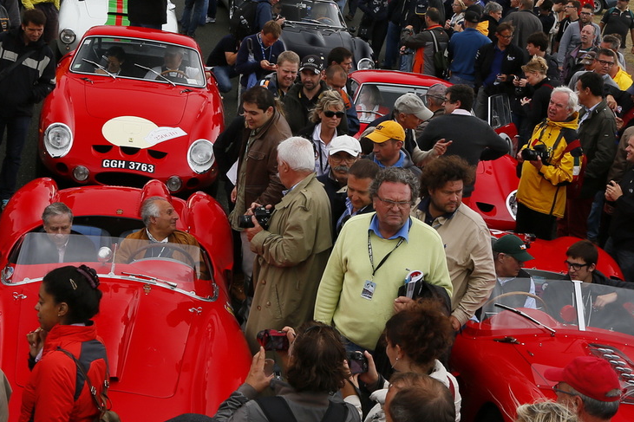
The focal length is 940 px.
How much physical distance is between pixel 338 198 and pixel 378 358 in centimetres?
200

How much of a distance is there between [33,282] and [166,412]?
1.34 meters

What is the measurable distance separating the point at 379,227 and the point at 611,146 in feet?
13.3

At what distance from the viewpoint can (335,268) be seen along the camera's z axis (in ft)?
17.1

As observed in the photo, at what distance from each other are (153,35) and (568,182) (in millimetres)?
4646

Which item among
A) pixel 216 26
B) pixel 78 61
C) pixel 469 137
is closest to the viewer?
pixel 469 137

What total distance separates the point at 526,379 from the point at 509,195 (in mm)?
3267

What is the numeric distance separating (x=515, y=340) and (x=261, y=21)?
8.24 m

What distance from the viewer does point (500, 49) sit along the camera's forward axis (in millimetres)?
11618

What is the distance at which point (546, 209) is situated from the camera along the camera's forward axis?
27.2 ft

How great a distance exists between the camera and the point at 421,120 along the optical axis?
8.19m

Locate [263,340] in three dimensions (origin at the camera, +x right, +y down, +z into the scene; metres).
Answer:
(-0.24, 0.58, 4.28)

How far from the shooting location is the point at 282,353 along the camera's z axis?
174 inches

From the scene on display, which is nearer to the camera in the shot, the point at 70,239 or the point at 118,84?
the point at 70,239

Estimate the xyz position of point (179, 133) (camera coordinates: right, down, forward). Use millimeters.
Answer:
(-1279, -723, 8666)

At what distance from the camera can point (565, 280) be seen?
6.46 metres

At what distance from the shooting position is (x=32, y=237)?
5828mm

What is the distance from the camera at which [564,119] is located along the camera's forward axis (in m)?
8.10

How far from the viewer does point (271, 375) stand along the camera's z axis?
151 inches

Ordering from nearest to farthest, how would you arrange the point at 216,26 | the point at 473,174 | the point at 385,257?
the point at 385,257 → the point at 473,174 → the point at 216,26

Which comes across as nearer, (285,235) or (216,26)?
(285,235)

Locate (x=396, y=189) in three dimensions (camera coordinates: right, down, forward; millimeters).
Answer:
(416, -117, 5008)

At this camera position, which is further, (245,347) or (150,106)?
(150,106)
